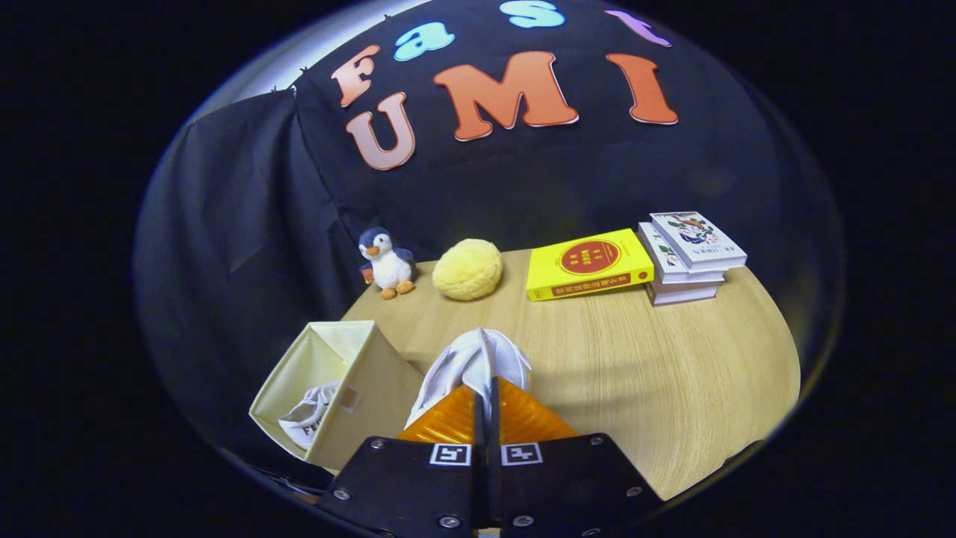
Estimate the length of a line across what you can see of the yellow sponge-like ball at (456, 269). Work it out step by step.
Physical span: about 16.2 cm
Edge pixels: (432, 269), (503, 269)
Apparent span = 503 - 432 = 71 px
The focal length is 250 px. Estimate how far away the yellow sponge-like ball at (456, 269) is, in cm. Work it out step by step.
Depth = focal length * physical span / apparent span = 250 * 16.2 / 71 = 57.0 cm
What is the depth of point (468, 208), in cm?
76.7
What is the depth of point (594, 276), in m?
0.434
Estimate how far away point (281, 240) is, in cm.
75.1
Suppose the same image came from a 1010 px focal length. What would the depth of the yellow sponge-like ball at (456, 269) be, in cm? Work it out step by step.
Depth = focal length * physical span / apparent span = 1010 * 16.2 / 71 = 230.5 cm
